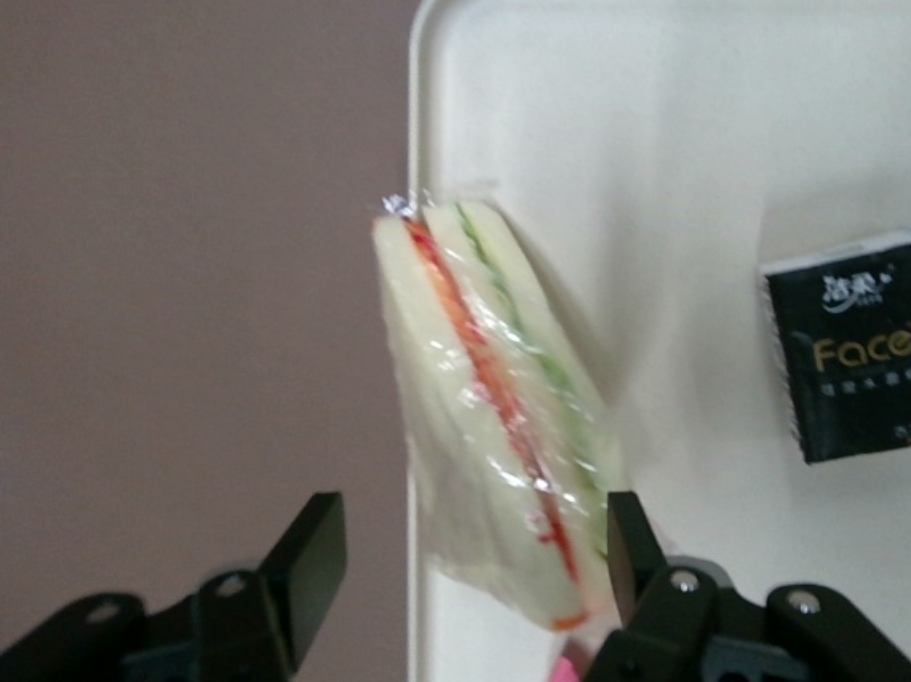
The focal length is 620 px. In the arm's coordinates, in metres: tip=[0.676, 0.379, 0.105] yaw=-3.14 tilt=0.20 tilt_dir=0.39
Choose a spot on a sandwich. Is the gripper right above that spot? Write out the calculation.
Sandwich: at (489, 427)
Spot straight below the gripper: (506, 452)
Offset right in the image ~ -0.006 m
Offset up in the image ~ 0.006 m
Image right, in the arm's axes = (cos(yaw), sin(yaw)) = (cos(-3.14), sin(-3.14)) = (-1.000, -0.002)
Image up, in the arm's axes = (-sin(yaw), cos(yaw)) = (0.002, -1.000)
Move = offset right * image right + offset up * image up = -0.006 * (-1.000, -0.002) + 0.006 * (0.002, -1.000) = (0.006, -0.006) m
Target = tip + move = (0.676, 0.379) + (0.006, -0.006) = (0.682, 0.373) m
Distance to move = sqrt(0.006**2 + (-0.006)**2) = 0.008 m
Lined up (within 0.02 m)? 0.008 < 0.02, so yes
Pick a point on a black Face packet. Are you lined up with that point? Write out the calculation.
Black Face packet: at (863, 344)
Spot straight below the gripper: (506, 452)
Offset right in the image ~ 0.112 m
Offset up in the image ~ 0.026 m
Image right, in the arm's axes = (cos(yaw), sin(yaw)) = (cos(-3.14), sin(-3.14)) = (-1.000, -0.002)
Image up, in the arm's axes = (-sin(yaw), cos(yaw)) = (0.002, -1.000)
Move = offset right * image right + offset up * image up = 0.112 * (-1.000, -0.002) + 0.026 * (0.002, -1.000) = (-0.112, -0.026) m
Target = tip + move = (0.676, 0.379) + (-0.112, -0.026) = (0.564, 0.353) m
Distance to move = sqrt((-0.112)**2 + (-0.026)**2) = 0.115 m
Lined up (within 0.02 m)? 0.115 >= 0.02, so no
